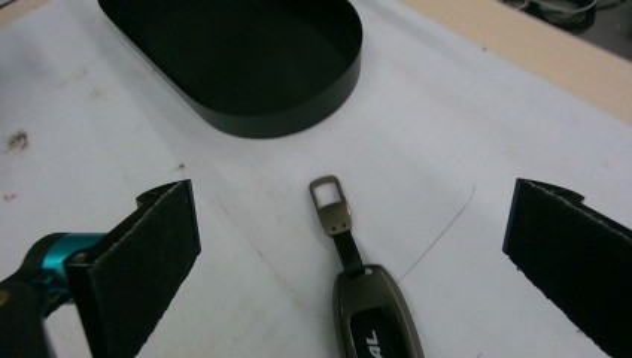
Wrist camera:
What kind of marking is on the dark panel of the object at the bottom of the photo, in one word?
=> Letters
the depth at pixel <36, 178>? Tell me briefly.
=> It's 10.0 inches away.
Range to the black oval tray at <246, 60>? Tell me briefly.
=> Around 11.3 inches.
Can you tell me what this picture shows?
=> A dark key fob or keychain lies on a marked white surface between two black gripper fingers, with a black rounded tray behind it.
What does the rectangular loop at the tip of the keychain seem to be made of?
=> It seems to be made of metal.
